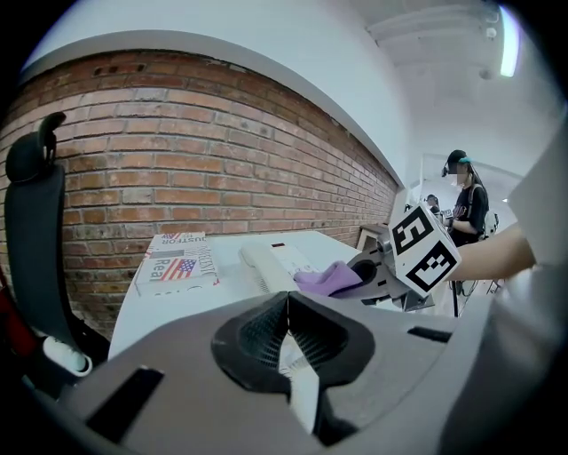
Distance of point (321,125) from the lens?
0.645 metres.
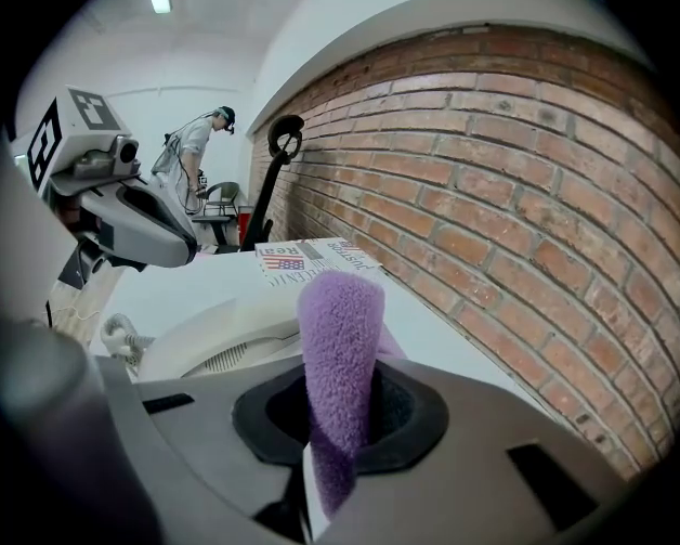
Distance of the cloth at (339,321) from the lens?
0.067 metres.
